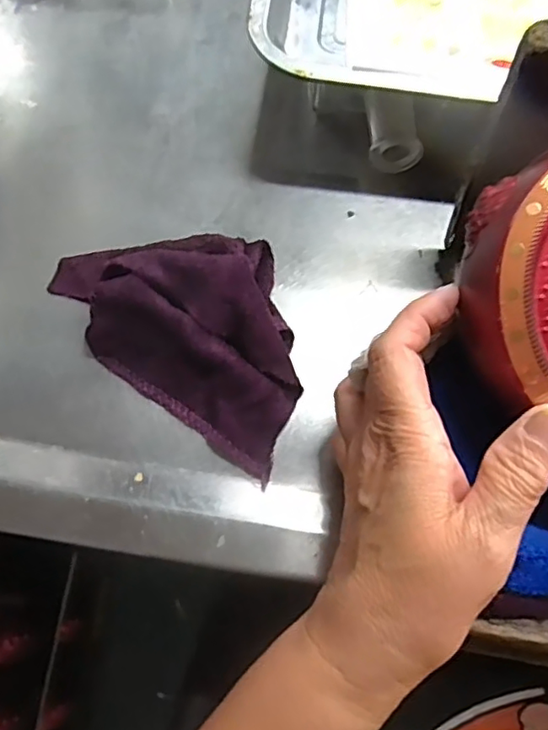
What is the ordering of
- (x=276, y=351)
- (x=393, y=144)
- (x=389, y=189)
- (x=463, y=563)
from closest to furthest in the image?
(x=463, y=563) → (x=276, y=351) → (x=393, y=144) → (x=389, y=189)

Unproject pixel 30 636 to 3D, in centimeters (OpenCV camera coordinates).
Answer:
(-23.7, 26.4, 59.9)

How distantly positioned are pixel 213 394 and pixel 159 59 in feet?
0.826

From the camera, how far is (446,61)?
340 mm

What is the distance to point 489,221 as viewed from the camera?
0.236 m

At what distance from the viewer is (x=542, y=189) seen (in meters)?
0.220

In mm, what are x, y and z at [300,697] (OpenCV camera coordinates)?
(9, 116, 214)

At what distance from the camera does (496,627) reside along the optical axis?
0.812ft

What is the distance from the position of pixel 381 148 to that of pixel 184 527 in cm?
24.0

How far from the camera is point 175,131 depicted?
381mm

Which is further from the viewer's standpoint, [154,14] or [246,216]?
[154,14]

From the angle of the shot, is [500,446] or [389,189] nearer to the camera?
[500,446]

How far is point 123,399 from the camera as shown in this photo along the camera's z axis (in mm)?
324

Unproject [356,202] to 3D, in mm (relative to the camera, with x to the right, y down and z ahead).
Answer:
(50, -100, 370)

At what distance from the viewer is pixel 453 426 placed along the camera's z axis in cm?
26.8

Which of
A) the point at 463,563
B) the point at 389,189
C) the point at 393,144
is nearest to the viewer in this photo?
the point at 463,563

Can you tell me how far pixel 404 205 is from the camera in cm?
37.1

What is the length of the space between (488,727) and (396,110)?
34.1 cm

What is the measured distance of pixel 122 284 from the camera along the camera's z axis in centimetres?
31.6

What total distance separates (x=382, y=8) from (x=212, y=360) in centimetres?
23.5

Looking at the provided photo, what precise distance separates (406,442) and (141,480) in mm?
150

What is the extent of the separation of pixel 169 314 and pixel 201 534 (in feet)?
0.365
